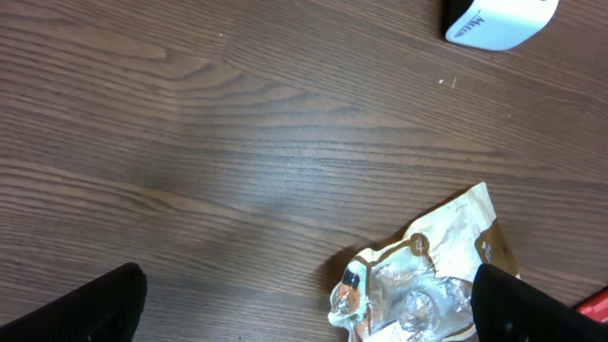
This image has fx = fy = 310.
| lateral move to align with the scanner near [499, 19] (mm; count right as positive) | 188 |
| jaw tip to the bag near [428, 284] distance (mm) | 248 |
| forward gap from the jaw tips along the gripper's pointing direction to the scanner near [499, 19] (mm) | 260 |
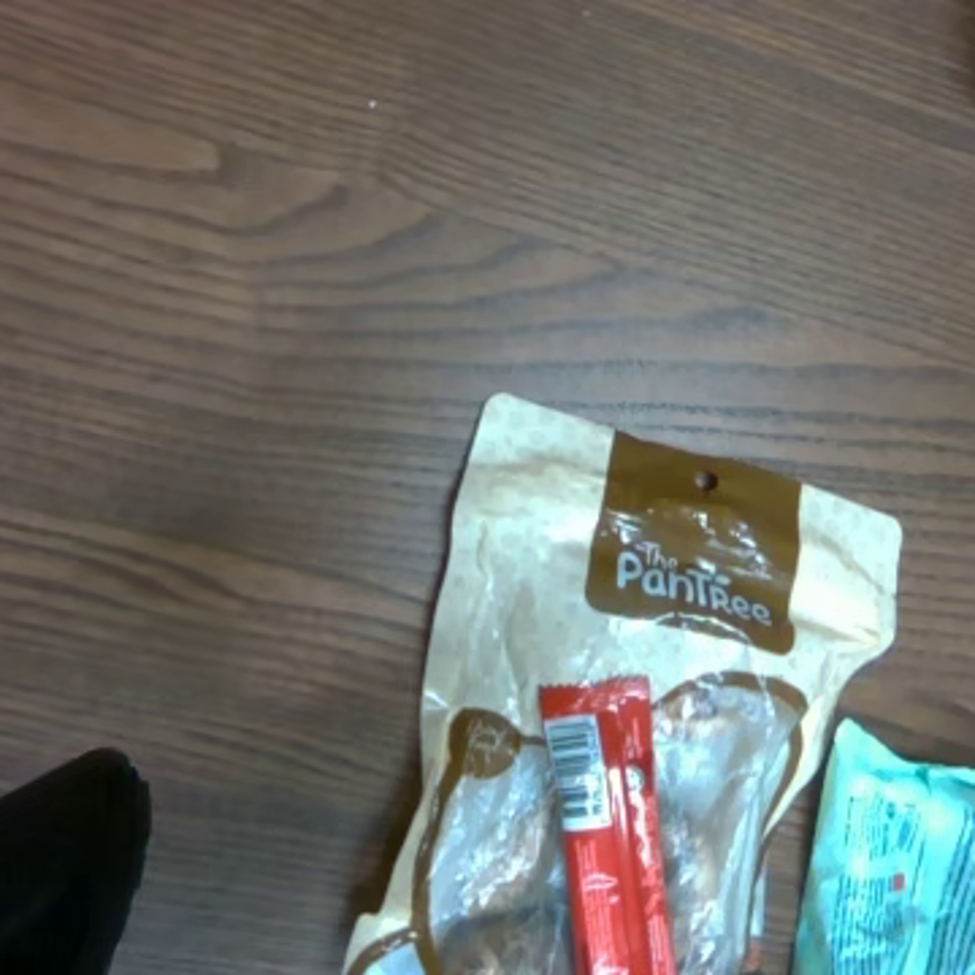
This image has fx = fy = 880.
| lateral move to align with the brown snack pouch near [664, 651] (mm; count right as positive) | 19 |
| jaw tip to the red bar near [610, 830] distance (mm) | 178 |
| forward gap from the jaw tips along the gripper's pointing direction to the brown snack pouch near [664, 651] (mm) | 149 |
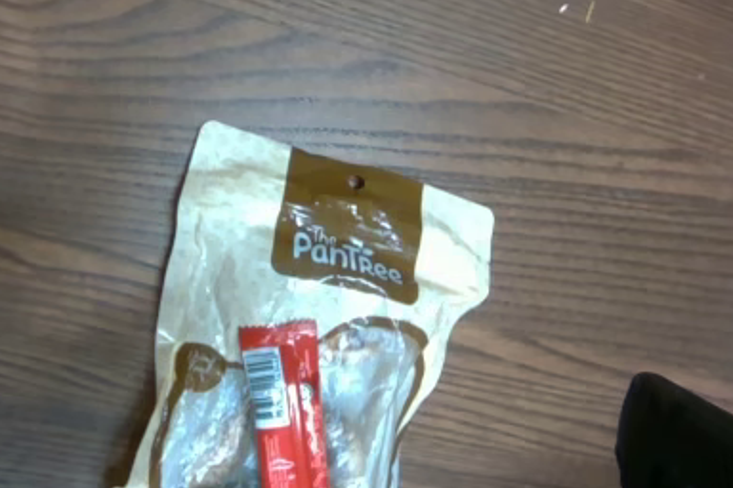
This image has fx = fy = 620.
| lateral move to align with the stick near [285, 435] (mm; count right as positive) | 1 |
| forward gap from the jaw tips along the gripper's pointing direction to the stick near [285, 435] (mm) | 116 |
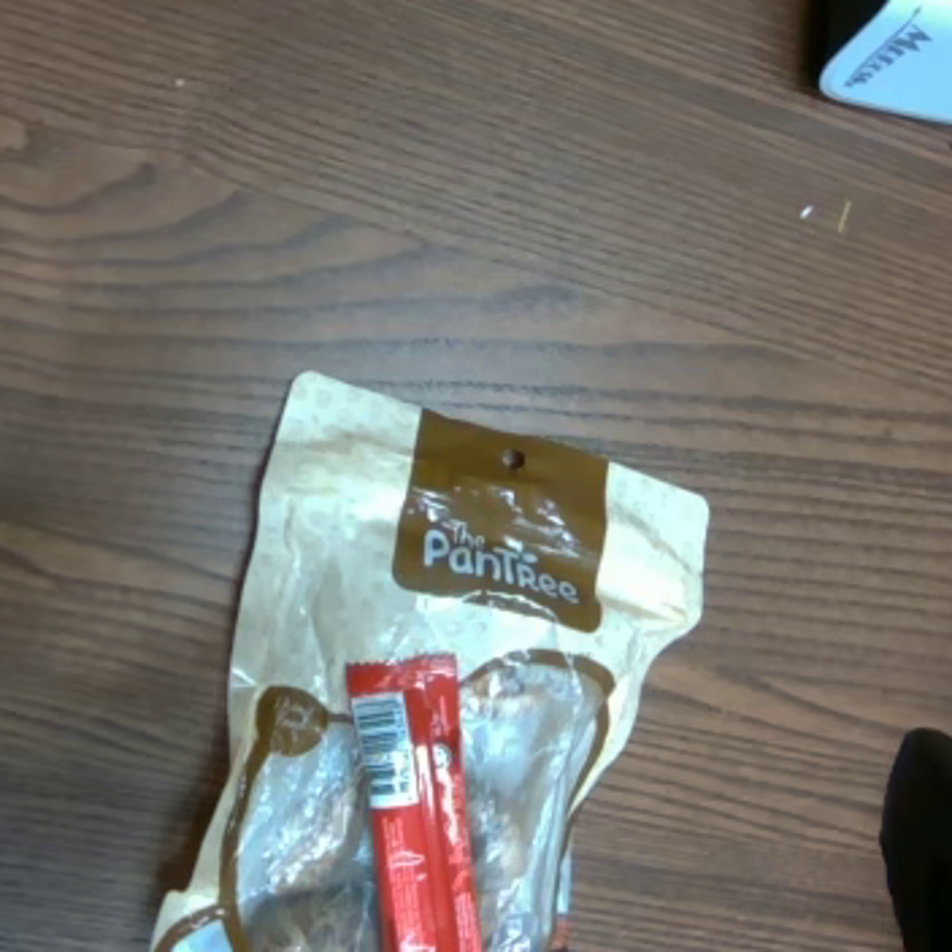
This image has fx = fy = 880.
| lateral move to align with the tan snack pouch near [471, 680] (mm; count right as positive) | 20 |
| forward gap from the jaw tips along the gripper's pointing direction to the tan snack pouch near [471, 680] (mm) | 144 |
